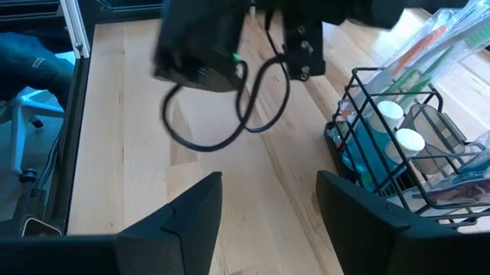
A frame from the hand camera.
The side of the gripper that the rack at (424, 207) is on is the right.
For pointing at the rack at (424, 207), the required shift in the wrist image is down.
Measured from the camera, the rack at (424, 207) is 6.7 inches away.
